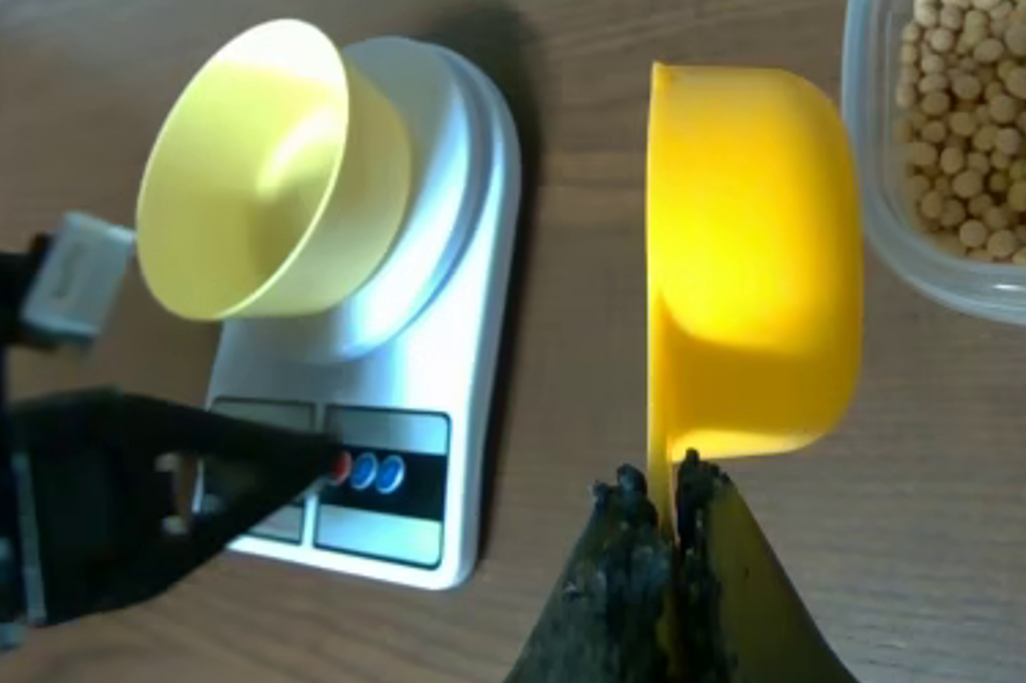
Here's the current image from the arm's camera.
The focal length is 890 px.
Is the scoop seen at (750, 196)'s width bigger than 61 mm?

No

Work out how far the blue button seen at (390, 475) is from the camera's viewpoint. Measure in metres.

About 0.332 m

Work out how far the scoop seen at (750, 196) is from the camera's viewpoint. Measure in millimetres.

About 103 mm

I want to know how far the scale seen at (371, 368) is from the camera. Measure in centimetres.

About 34.8 cm

